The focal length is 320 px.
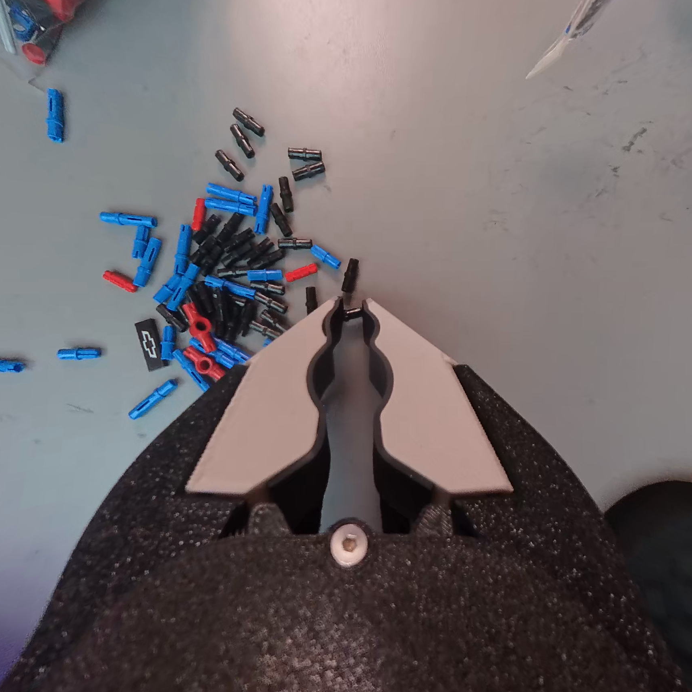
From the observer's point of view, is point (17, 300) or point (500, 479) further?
point (17, 300)

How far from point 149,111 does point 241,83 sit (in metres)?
0.048

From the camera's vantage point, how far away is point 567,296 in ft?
0.511

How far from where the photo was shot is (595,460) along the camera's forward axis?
0.154 metres

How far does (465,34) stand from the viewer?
15.8 cm

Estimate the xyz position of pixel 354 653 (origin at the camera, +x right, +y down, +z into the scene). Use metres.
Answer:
(0.001, 0.039, 0.042)

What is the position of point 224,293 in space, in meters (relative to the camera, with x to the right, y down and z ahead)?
(-0.056, -0.025, 0.152)

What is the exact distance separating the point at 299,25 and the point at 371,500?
0.238 meters

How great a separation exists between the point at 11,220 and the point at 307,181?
0.470 ft

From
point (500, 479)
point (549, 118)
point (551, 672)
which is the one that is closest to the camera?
point (551, 672)

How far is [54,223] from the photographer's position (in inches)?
6.32

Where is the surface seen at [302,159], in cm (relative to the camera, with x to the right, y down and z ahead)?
(-2.1, -9.2, 15.7)

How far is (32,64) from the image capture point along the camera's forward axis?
16.2 centimetres

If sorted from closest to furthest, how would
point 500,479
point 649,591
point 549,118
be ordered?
1. point 500,479
2. point 649,591
3. point 549,118

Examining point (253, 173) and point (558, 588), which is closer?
point (558, 588)

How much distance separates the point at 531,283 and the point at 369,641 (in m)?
0.160

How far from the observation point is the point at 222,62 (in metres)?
0.160

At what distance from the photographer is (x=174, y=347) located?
0.521 feet

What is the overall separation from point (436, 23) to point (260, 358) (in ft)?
0.630

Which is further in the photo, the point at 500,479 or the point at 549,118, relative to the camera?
the point at 549,118

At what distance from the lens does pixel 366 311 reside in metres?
0.127

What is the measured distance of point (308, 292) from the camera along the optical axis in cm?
15.4

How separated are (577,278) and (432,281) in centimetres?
7.2
